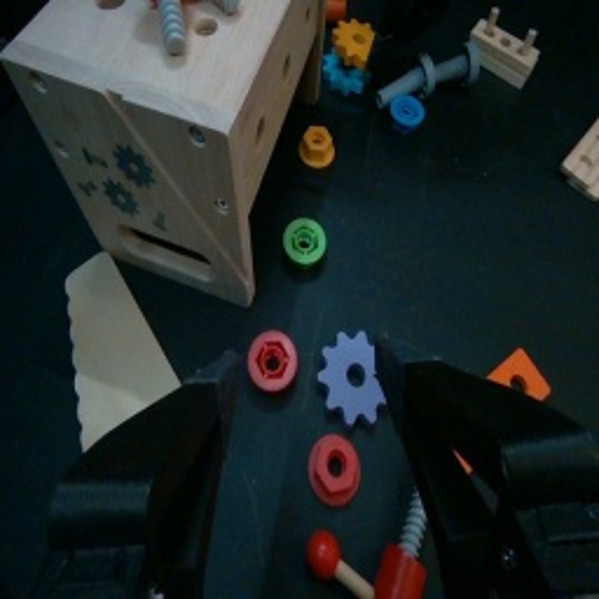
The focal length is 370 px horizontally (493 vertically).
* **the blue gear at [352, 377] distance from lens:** 24.2 centimetres
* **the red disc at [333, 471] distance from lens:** 22.1 centimetres
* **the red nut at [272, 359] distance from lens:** 24.0 centimetres
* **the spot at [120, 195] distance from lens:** 20.9 centimetres
